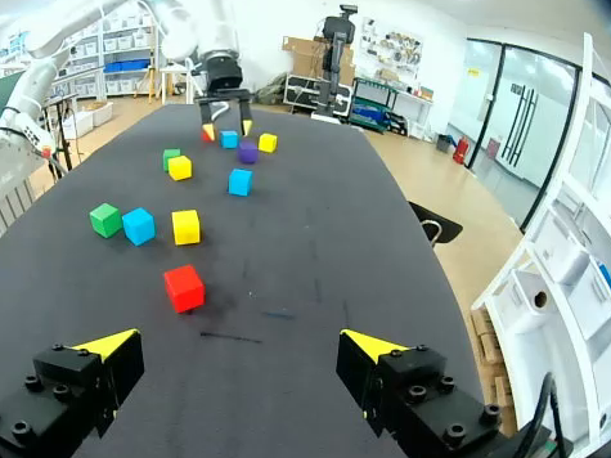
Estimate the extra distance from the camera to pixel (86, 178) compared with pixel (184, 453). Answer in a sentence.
Subtracting the depth of pixel (184, 453) from that of pixel (86, 178) gives 23.2 cm.

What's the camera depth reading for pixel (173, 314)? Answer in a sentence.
Pixel (173, 314) is at a depth of 23.0 cm.

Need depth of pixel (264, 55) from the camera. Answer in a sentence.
The distance between the lens and pixel (264, 55) is 365.7 cm.

